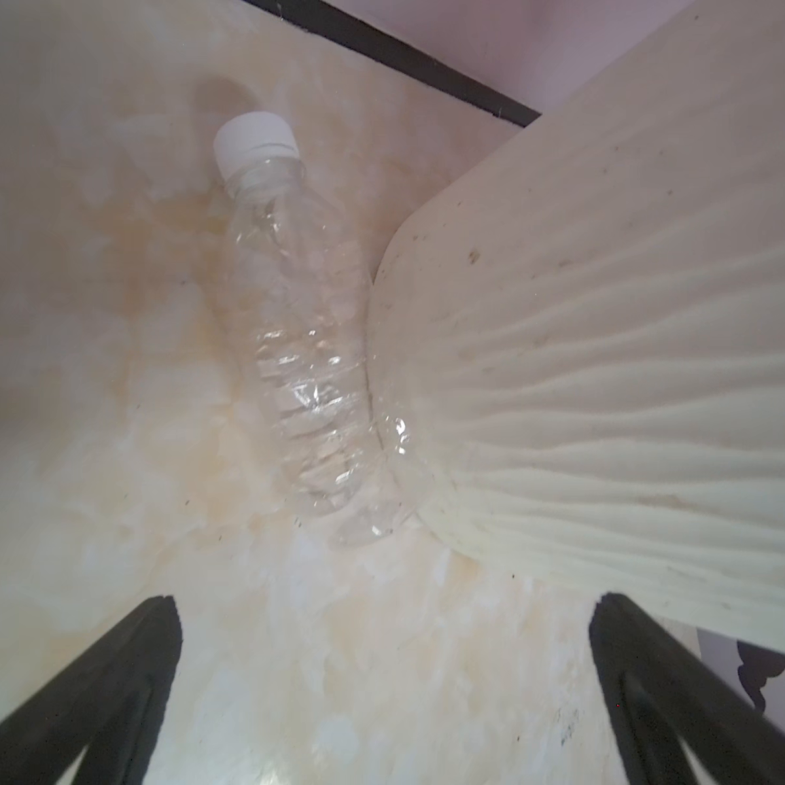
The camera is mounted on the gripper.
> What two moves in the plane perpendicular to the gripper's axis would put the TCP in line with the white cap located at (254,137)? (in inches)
2.0 to the left, 3.5 up
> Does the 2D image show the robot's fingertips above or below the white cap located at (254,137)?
below
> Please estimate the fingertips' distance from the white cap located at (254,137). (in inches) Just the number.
7.0
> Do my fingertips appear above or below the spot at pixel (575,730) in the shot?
above
